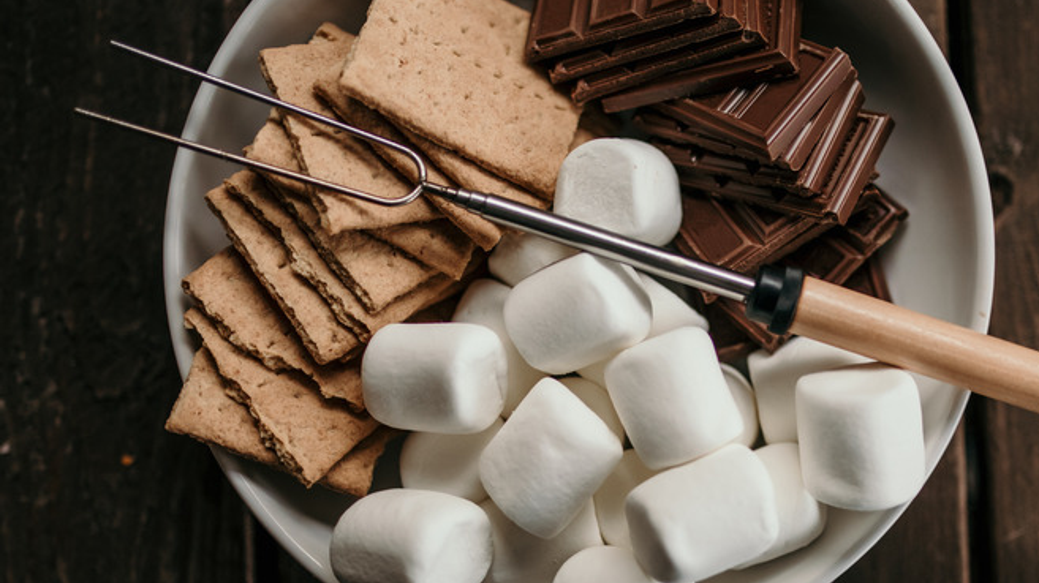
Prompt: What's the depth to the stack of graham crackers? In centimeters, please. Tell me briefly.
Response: 29.3 cm or so.

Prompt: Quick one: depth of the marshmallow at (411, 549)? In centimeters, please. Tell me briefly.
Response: The depth is 27.6 cm.

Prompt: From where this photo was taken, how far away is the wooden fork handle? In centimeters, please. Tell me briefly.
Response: Looks like 27.5 cm.

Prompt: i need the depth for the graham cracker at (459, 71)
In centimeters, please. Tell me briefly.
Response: I'd estimate 29.9 cm.

